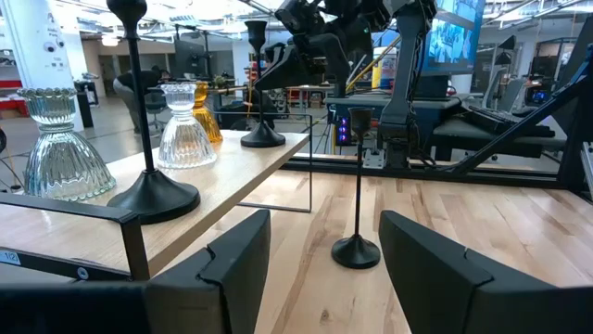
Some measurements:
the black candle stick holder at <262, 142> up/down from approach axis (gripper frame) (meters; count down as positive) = 0.06
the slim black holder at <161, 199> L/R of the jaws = left
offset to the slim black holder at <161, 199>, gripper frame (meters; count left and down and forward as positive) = (0.12, 0.05, 0.12)
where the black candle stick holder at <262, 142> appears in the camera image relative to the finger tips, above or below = above
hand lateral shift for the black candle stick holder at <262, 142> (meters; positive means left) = 0.07
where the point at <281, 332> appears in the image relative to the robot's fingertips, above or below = below
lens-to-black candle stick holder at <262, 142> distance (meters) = 0.47
